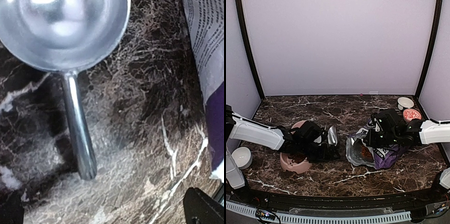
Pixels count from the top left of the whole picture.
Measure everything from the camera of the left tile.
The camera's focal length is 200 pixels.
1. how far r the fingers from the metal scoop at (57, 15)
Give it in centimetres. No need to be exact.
The fingertips are 10 cm from the metal scoop at (57, 15).
